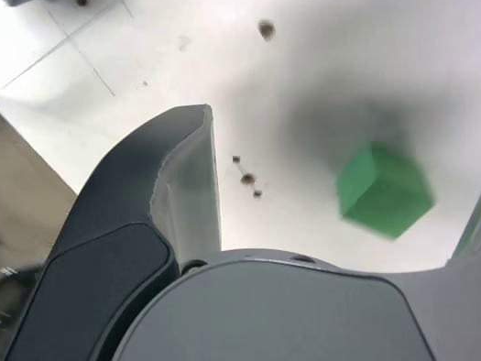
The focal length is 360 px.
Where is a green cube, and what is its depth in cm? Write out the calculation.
Location: (384, 191)
Endpoints: (342, 170), (425, 212)
Span in pixels = sqrt((425 - 342)**2 + (212 - 170)**2) = 93 px
True span ~ 5.8 cm
Depth = focal length * true span / span in pixels = 360 * 5.8 / 93 = 22.5 cm
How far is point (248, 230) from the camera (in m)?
0.315
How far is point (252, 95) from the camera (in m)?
0.242
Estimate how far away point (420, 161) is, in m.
0.242
